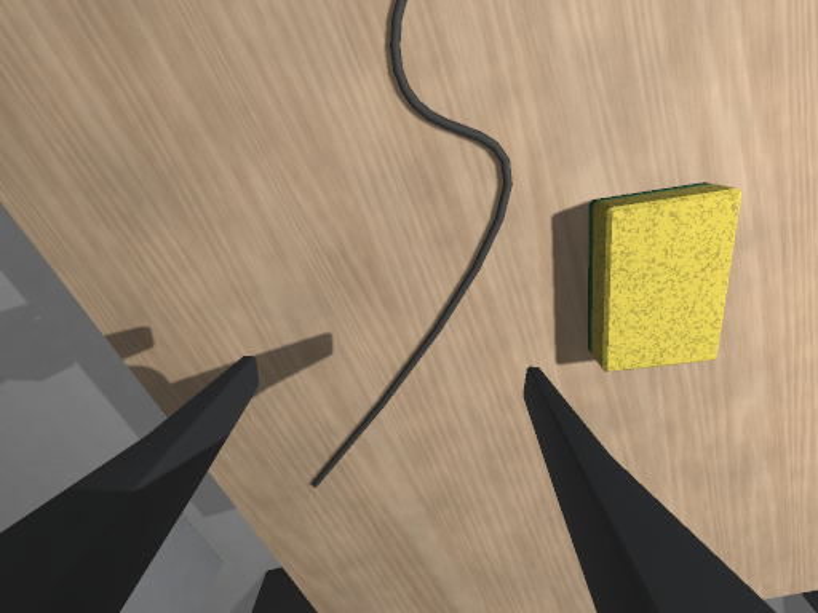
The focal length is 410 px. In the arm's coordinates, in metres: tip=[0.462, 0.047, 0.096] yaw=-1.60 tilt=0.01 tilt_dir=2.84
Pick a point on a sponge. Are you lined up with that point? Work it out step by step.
Sponge: at (659, 275)
Going straight down, the gripper lands at: (404, 278)
Gap right in the picture: about 0.132 m
Gap up in the picture: about 0.016 m
Picture right, in the arm's axes = (cos(yaw), sin(yaw)) = (cos(-1.60), sin(-1.60)) = (-0.029, -1.000)
Picture up, in the arm's axes = (-sin(yaw), cos(yaw)) = (1.000, -0.029)
Move = gap right * picture right + gap up * picture up = 0.132 * (-0.029, -1.000) + 0.016 * (1.000, -0.029) = (0.012, -0.132) m
New position = tip + move = (0.462, 0.047) + (0.012, -0.132) = (0.474, -0.085) m
Distance to move = sqrt(0.012^2 + (-0.132)^2) = 0.133 m
Lined up (within 0.02 m)? 0.133 >= 0.02, so no
